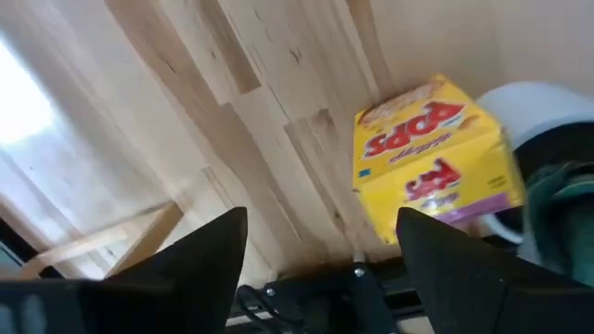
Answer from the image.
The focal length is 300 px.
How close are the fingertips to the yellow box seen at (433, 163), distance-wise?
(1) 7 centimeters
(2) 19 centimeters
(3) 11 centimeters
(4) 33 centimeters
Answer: 1
